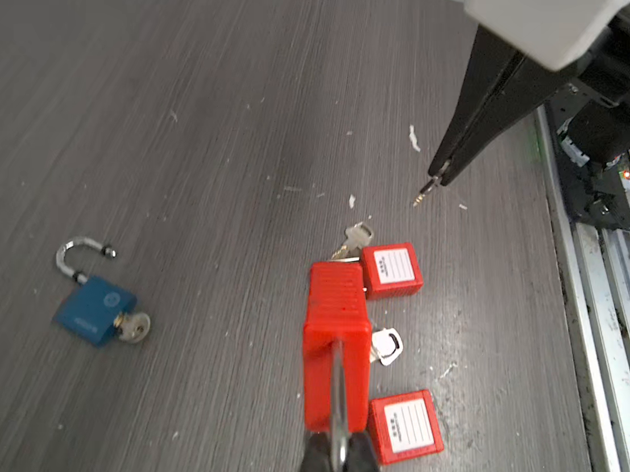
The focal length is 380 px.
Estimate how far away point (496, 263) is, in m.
0.362
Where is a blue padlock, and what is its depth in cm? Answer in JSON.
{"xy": [96, 314], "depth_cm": 26.5}
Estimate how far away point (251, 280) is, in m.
0.311
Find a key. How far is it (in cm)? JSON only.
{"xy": [358, 234], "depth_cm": 34.8}
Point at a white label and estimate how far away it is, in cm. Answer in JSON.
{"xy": [407, 414], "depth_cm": 26.4}
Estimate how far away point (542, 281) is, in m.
0.362
